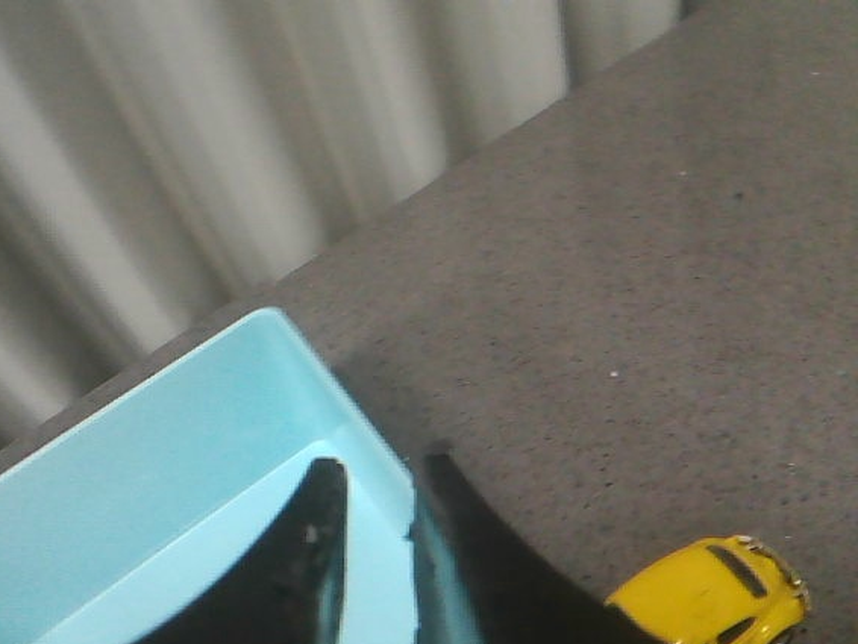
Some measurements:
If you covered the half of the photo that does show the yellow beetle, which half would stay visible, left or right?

Left

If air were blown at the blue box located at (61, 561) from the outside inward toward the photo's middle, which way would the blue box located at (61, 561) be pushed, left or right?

Right

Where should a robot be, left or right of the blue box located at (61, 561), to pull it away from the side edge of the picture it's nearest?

Right

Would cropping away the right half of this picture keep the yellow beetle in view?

No

